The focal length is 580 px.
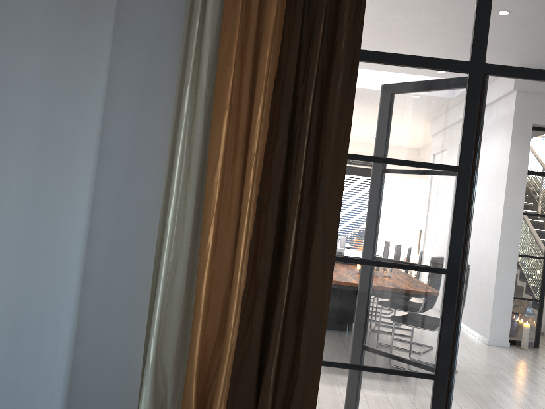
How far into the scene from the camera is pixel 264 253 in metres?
2.59

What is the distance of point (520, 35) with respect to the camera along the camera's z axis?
2.89 m

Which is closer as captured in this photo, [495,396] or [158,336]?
[158,336]

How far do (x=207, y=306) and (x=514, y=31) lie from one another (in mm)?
2009

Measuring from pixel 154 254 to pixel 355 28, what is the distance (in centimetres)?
137

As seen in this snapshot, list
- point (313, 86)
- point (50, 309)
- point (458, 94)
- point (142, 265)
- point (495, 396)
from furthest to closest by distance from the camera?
1. point (495, 396)
2. point (458, 94)
3. point (142, 265)
4. point (313, 86)
5. point (50, 309)

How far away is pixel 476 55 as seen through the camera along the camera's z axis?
9.48 ft

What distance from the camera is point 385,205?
2.91 m

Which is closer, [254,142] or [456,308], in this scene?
[254,142]

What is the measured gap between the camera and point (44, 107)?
2123mm

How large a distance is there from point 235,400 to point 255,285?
511mm

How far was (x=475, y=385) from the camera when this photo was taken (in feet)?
16.6

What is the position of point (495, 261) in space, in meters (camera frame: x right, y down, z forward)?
(2.70, 0.69, 7.08)

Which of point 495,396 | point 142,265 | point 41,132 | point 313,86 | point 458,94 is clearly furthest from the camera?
point 495,396

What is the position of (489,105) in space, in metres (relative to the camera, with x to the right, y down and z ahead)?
(2.98, -1.35, 7.97)

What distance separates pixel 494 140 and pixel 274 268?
5.89m

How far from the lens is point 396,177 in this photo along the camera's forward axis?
291 cm

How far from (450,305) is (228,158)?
1306 mm

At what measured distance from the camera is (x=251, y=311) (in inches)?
102

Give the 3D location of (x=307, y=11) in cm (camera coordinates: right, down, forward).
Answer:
(16, -88, 266)

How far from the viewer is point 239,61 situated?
8.74ft

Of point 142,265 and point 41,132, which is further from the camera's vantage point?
point 142,265

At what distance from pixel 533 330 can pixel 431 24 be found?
17.2 ft
